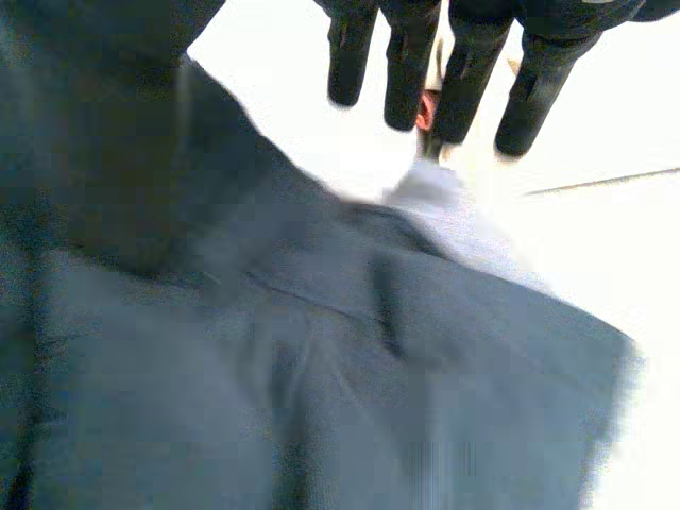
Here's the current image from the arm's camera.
For the point at (553, 259) versus the point at (656, 444), the deeper object is the point at (553, 259).
Measured from the camera, the point at (662, 234) is 68 cm away.
The point at (565, 276) appears at a camera distance of 72 cm.
The distance from the camera to the point at (591, 221) is 76 cm.
The depth of the point at (648, 217) is 71 cm.
The point at (632, 262) appears at a camera distance of 68 cm.
